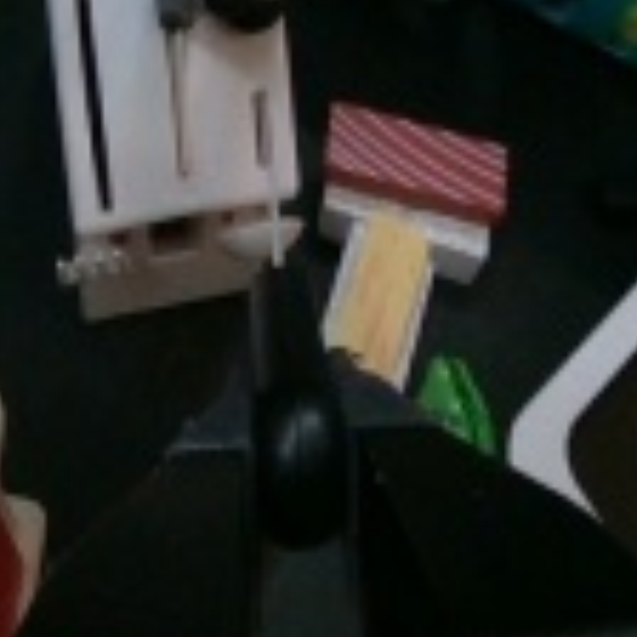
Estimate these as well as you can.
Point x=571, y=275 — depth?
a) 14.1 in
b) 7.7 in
a
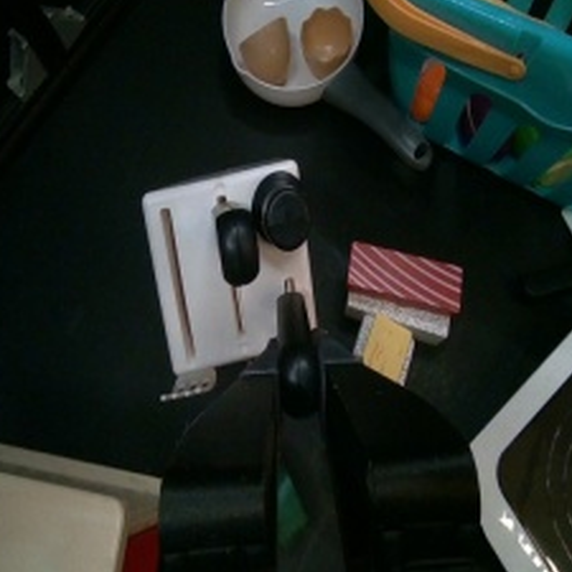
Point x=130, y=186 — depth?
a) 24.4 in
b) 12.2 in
b
